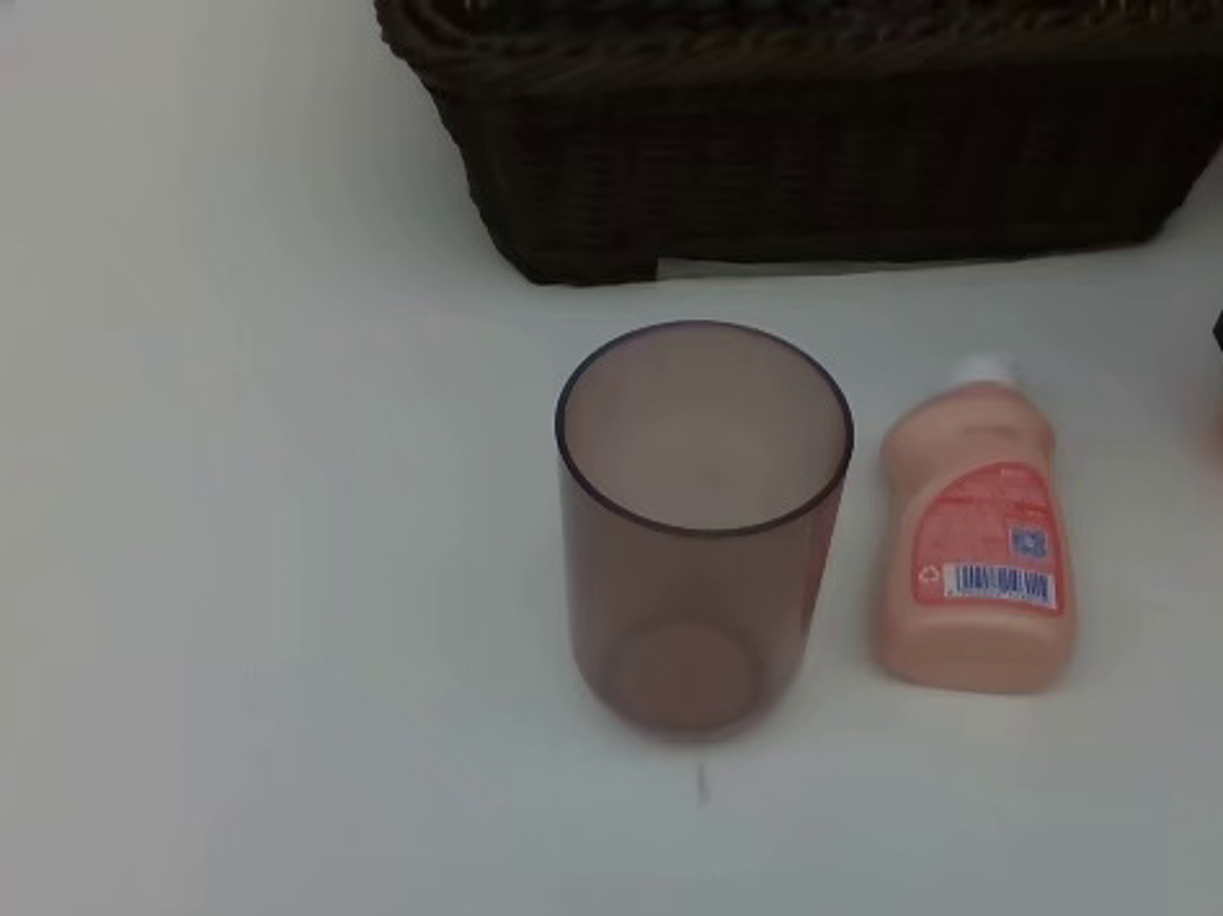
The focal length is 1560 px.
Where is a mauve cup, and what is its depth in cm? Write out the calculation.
Location: (703, 432)
Endpoints: (705, 323), (705, 734)
Size in the image = 734 − 323 = 411 px
Real size ≈ 10.7 cm
Depth = focal length × real size / size in the image = 1560 × 10.7 / 411 = 40.6 cm
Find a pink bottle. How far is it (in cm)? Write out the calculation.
Location: (976, 617)
Endpoints: (896, 523), (1061, 523)
Size in the image = 1061 − 896 = 165 px
Real size ≈ 4.6 cm
Depth = focal length × real size / size in the image = 1560 × 4.6 / 165 = 43.5 cm
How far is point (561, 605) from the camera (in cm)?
44.8
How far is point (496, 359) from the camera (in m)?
0.506
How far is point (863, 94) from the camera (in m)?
0.465
